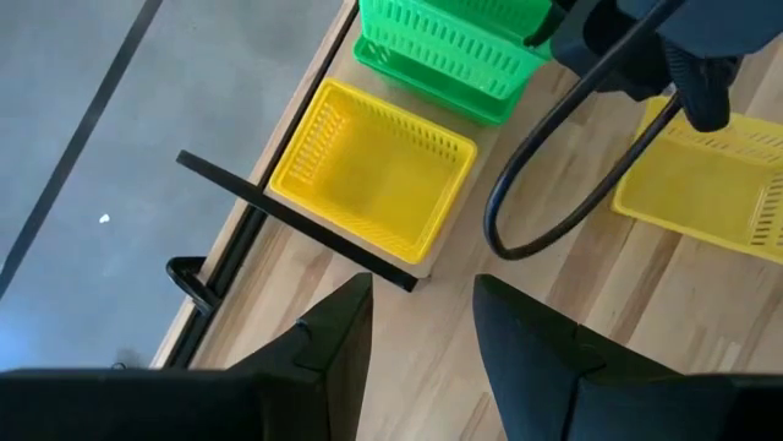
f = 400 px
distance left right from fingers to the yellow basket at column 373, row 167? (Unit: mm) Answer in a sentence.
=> Relative to the jaws, the side-to-side position of the yellow basket at column 373, row 167 is 34 mm to the left.
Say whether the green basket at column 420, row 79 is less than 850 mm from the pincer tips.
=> yep
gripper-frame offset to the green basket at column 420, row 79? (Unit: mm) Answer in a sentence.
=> The gripper should go 16 mm to the right, 57 mm up and 353 mm forward.
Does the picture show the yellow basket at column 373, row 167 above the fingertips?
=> Yep.
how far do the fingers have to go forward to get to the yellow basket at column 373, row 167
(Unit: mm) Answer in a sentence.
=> Measured along the approach axis, the fingertips are short of the yellow basket at column 373, row 167 by 324 mm.
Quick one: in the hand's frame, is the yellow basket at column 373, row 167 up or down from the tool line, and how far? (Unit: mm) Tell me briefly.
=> It's 32 mm down in the gripper's frame.
